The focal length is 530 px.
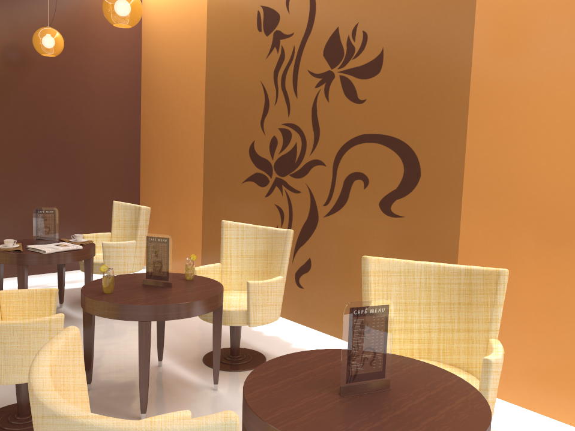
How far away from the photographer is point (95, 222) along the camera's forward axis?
6552 mm

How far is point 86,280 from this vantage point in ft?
15.6

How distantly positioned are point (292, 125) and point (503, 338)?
2.42 meters

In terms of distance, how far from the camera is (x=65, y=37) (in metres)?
6.10

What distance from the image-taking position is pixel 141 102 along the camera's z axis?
267 inches

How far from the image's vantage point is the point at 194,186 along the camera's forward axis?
5.89 m

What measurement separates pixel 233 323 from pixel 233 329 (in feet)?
0.90

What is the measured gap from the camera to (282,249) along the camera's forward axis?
4.01 m

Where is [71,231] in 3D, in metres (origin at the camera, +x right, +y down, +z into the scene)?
(-2.59, 0.19, 6.36)

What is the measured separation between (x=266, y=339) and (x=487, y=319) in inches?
89.0

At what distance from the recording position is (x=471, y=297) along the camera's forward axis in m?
2.76

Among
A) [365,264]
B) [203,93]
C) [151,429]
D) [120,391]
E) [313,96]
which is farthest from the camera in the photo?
[203,93]

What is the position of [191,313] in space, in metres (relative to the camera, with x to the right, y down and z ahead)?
(-0.55, 0.56, 3.06)

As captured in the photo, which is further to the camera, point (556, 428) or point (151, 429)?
point (556, 428)

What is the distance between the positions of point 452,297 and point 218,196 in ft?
10.5

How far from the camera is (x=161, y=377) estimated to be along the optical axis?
143 inches

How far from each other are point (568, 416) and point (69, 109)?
226 inches

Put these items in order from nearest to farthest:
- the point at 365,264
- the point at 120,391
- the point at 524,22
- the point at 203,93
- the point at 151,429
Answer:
the point at 151,429
the point at 365,264
the point at 524,22
the point at 120,391
the point at 203,93

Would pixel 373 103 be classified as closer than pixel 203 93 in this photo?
Yes

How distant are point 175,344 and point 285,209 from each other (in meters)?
1.48

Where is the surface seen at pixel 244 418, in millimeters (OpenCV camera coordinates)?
(-148, 700, 1831)

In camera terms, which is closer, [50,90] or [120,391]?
[120,391]

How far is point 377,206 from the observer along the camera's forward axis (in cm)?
394
